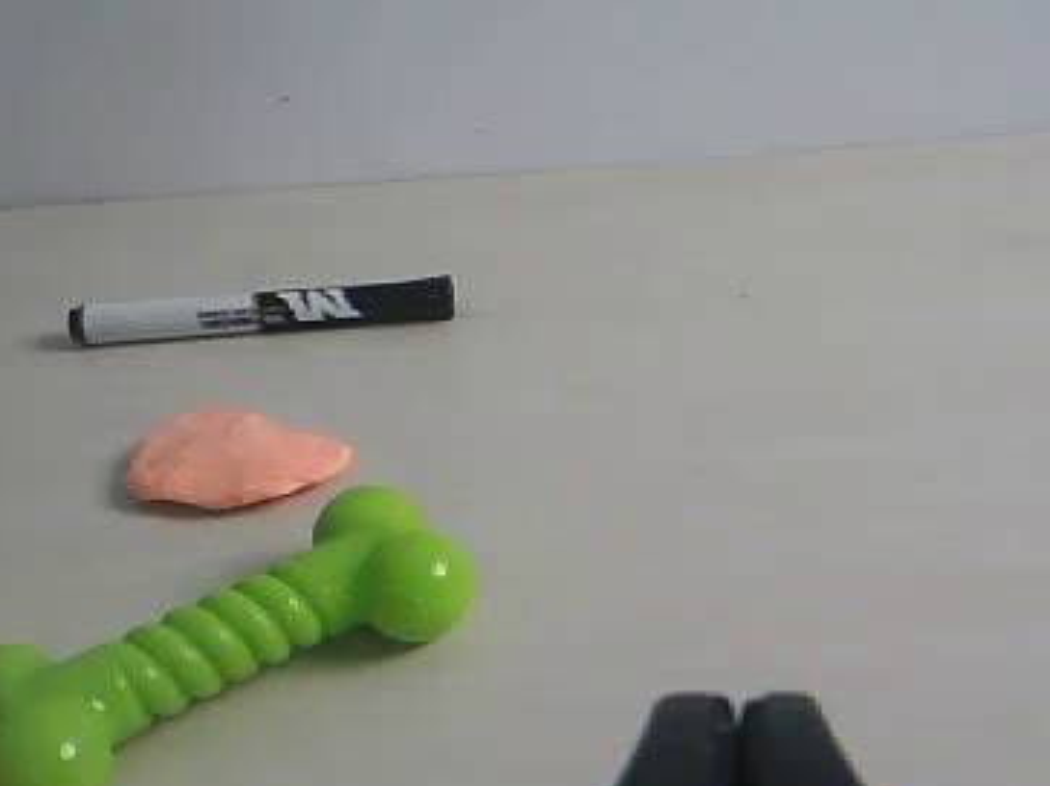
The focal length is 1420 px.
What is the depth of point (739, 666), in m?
0.39
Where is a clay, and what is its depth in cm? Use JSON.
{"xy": [218, 458], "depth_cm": 47.1}
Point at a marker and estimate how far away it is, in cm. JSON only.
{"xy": [377, 301], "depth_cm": 56.2}
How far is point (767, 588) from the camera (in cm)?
42.1
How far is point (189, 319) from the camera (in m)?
0.56
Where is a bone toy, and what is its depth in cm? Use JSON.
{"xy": [39, 720], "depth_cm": 34.6}
